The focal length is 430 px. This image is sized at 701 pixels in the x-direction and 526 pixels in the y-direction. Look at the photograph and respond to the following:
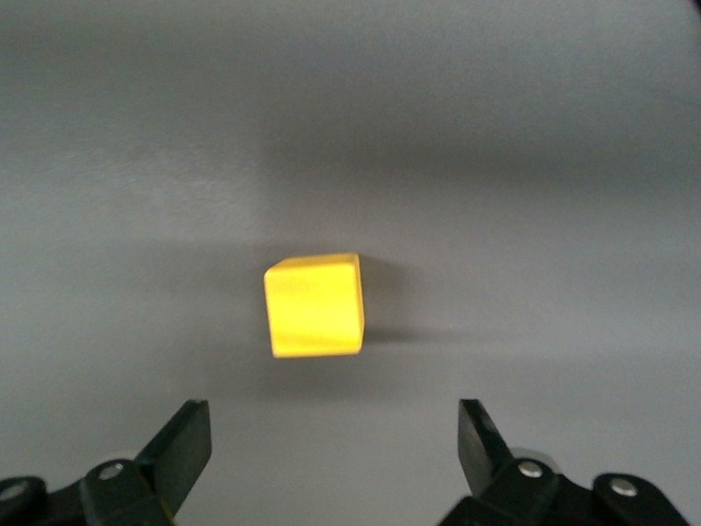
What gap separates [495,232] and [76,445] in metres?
0.331

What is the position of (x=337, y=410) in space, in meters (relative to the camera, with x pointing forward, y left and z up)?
(0.292, 0.011, -0.101)

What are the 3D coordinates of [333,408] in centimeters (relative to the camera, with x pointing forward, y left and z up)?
(29.2, 1.4, -9.9)

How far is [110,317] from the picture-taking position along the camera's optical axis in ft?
0.949

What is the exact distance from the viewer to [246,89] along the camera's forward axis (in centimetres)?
26.2

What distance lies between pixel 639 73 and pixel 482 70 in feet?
0.307

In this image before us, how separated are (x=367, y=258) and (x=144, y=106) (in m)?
0.171

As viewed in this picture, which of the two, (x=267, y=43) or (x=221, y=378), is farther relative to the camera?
(x=221, y=378)

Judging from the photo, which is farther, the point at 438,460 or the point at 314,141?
the point at 438,460

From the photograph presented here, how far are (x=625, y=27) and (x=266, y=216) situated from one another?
244 millimetres

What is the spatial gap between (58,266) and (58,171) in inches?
2.51

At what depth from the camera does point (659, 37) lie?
0.816 feet

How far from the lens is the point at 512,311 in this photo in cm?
27.6

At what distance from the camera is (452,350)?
28.2 cm

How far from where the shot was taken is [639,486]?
0.094 m

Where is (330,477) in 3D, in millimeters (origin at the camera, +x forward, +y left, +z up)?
(300, 16, -151)

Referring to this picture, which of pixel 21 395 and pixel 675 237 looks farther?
pixel 21 395

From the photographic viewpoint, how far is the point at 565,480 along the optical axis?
106 mm

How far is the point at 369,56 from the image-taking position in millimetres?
256

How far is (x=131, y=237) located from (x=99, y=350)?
8.5 centimetres

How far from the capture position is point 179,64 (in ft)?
0.860
